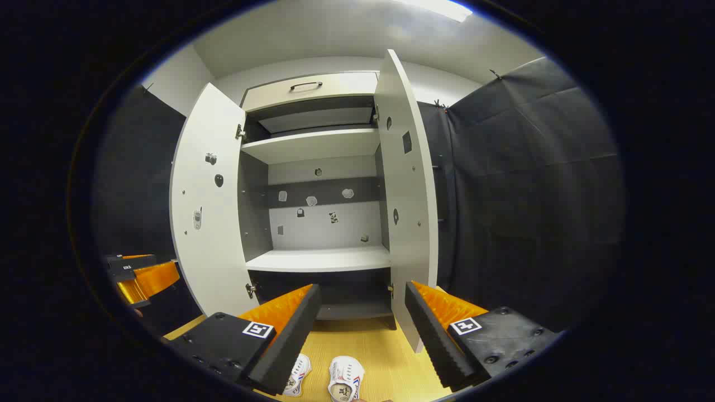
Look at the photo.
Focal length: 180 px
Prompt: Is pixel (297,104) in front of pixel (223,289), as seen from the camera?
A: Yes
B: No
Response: B

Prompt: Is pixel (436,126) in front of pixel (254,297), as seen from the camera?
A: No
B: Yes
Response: A

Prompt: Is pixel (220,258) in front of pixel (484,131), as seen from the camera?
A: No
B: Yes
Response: B

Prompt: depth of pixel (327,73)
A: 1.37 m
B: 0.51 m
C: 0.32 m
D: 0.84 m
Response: B

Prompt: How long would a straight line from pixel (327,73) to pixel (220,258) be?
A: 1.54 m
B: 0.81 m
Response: B

